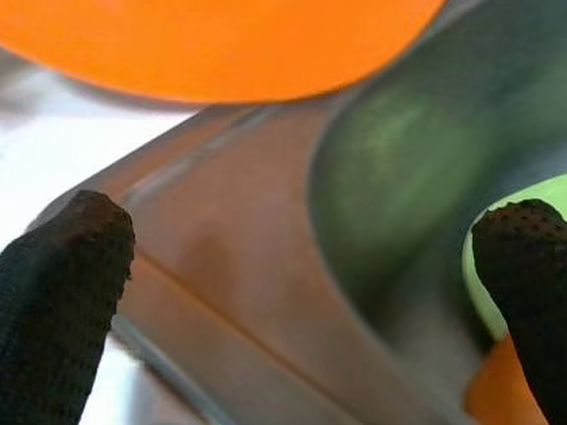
The distance between the lens and pixel <270, 181> is 17.2 centimeters.
The estimated distance from pixel <259, 131> to pixel <70, 294> is 12.7 centimeters.
Straight-line distance, pixel <234, 162> to pixel <347, 405>: 9.4 centimeters.
